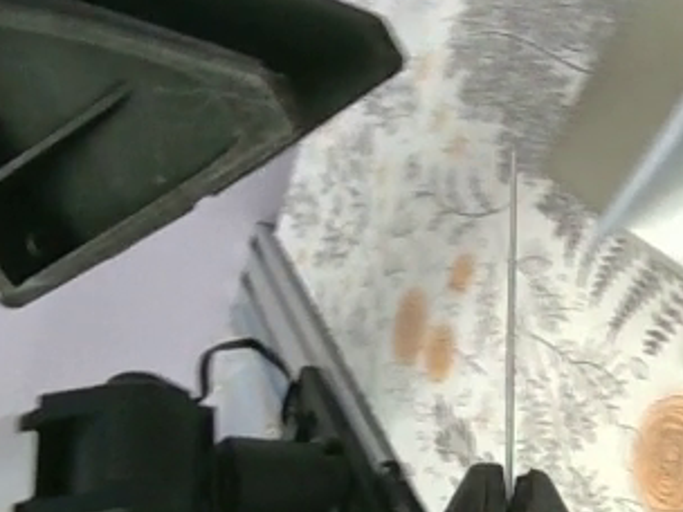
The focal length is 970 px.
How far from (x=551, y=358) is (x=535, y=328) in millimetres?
17

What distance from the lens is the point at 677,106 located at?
10.16 inches

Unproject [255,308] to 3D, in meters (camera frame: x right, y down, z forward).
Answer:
(-0.061, 0.041, 0.746)

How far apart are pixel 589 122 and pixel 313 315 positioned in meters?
0.365

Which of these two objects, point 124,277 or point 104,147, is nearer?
point 104,147

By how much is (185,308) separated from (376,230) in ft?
0.959

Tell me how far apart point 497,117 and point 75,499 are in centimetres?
24.9

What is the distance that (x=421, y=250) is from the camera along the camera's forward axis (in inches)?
19.34

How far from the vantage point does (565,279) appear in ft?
1.198

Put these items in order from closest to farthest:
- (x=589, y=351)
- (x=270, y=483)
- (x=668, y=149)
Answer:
(x=668, y=149)
(x=589, y=351)
(x=270, y=483)

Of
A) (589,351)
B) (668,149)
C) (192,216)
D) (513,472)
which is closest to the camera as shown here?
(668,149)

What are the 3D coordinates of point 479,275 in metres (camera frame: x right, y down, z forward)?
(0.062, 0.008, 0.429)

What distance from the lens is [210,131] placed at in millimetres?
192

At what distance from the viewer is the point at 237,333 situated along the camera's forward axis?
2.555ft

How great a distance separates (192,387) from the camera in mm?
828

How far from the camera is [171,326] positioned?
80.4 cm

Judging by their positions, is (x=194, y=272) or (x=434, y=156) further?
(x=194, y=272)

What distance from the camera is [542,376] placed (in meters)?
0.366

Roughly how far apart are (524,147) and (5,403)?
0.530 metres

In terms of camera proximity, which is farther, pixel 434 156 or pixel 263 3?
pixel 434 156

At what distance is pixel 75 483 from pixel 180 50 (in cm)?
30.5

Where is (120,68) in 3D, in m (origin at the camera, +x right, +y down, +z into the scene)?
(-0.040, -0.035, 0.199)

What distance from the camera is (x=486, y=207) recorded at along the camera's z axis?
434 millimetres
